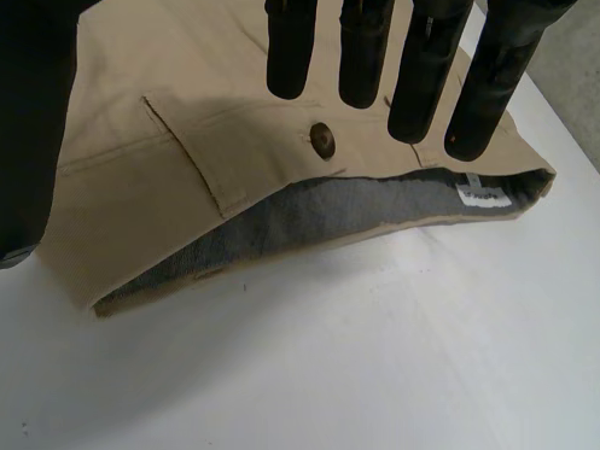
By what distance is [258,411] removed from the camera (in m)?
0.16

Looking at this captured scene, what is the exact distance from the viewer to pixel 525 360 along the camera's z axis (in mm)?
283

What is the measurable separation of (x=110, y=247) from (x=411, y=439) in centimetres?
14.2

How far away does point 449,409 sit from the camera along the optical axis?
8.65 inches

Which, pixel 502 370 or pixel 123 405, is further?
pixel 502 370

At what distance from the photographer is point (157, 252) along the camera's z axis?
0.15m

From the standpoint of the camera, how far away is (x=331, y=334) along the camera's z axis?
0.647ft

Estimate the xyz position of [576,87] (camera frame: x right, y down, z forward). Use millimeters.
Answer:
(375, -187, 666)

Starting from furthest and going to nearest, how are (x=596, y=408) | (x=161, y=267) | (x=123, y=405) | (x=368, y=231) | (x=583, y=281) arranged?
1. (x=583, y=281)
2. (x=596, y=408)
3. (x=368, y=231)
4. (x=161, y=267)
5. (x=123, y=405)

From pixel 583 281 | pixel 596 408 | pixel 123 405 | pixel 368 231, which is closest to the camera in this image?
pixel 123 405

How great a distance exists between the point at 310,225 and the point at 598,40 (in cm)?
62.1

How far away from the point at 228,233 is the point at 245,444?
0.08 m

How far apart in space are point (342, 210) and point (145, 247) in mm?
111

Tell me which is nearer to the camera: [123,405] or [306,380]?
[123,405]

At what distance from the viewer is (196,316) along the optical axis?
0.534 ft

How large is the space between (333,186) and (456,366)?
0.11 metres

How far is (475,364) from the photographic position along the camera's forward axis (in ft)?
0.82

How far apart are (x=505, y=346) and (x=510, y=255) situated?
0.09 m

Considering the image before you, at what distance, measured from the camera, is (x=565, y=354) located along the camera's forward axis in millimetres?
317

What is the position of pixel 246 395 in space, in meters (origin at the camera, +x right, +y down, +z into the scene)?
(-0.018, 0.058, 0.159)

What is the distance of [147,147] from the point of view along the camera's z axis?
0.17m

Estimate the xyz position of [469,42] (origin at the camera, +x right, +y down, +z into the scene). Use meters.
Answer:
(0.197, -0.213, 0.570)

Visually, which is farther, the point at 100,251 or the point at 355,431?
the point at 355,431
